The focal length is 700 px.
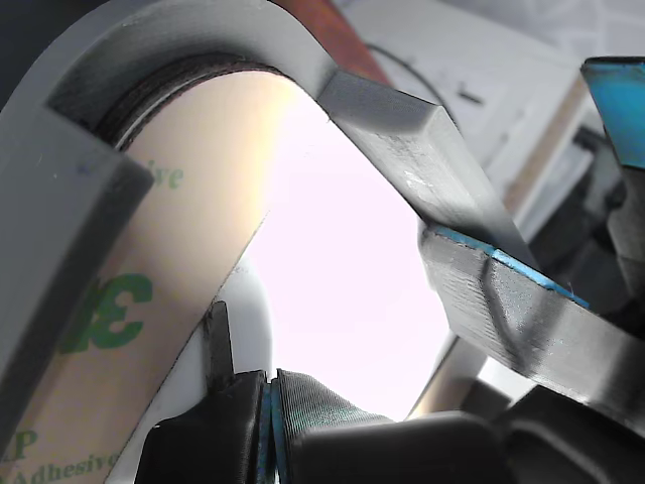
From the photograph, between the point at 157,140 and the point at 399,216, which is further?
the point at 399,216

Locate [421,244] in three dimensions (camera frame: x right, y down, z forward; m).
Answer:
(0.019, -0.003, 0.153)

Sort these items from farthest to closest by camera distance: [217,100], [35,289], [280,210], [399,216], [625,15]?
[625,15] → [399,216] → [280,210] → [217,100] → [35,289]

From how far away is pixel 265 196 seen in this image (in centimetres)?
10.7

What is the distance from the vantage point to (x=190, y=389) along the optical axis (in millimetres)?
115

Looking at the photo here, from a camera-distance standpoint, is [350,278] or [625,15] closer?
[350,278]

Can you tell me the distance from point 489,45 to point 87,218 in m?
1.86

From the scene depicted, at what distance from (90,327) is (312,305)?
51 mm

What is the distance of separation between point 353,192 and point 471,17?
1.85 m

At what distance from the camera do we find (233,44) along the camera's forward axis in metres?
0.10

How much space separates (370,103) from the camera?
0.11m

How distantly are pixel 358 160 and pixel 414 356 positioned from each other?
7.0 centimetres

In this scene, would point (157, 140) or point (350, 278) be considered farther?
point (350, 278)

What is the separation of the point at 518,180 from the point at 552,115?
0.25 m

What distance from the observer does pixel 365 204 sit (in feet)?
0.43

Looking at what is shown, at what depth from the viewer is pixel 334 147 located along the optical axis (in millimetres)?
116

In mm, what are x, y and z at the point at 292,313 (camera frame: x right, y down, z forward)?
(-8, 10, 128)

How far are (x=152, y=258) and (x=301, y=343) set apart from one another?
4.8 cm

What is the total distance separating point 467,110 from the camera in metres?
1.68

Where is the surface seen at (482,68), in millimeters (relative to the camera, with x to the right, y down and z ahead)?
(391, -501, 1736)

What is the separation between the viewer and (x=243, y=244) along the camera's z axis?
0.11 m

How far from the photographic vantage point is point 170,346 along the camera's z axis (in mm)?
105

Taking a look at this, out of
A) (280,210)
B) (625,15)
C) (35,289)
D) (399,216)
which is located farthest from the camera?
(625,15)
